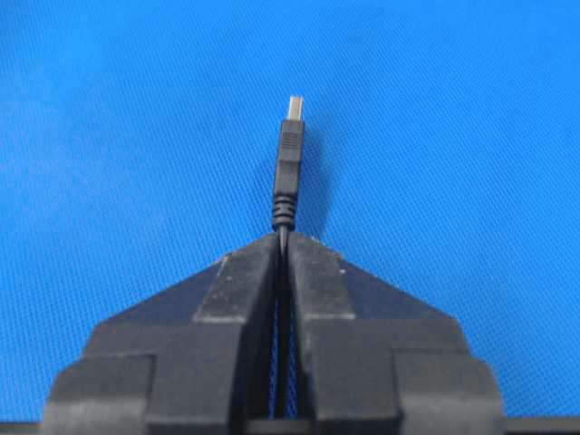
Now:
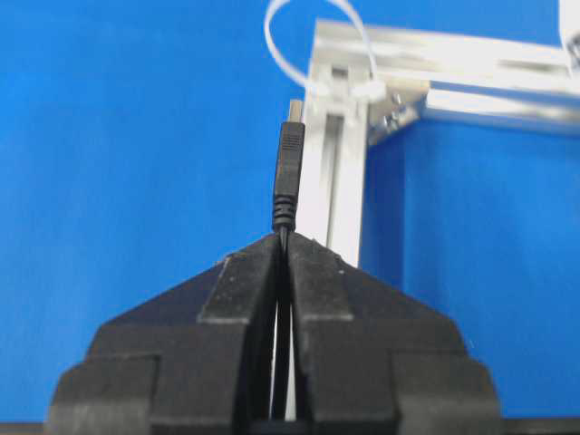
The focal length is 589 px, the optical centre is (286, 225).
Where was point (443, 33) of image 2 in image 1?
out of view
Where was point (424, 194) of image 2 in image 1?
out of view
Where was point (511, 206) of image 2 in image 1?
out of view
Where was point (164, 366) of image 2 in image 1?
on the gripper
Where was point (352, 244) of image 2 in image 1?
out of view
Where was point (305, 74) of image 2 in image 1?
out of view
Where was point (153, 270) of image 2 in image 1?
[495, 217]
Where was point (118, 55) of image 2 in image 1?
out of view
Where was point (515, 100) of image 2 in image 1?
out of view
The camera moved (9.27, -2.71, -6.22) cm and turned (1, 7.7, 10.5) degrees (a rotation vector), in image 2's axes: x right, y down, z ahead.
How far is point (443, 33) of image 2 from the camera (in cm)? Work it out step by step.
Match in image 1: out of view, so can't triangulate
Depth by eye ≈ 31.9 cm
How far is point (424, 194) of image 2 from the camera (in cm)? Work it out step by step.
Match in image 1: out of view, so can't triangulate
Depth by eye ≈ 26.7 cm
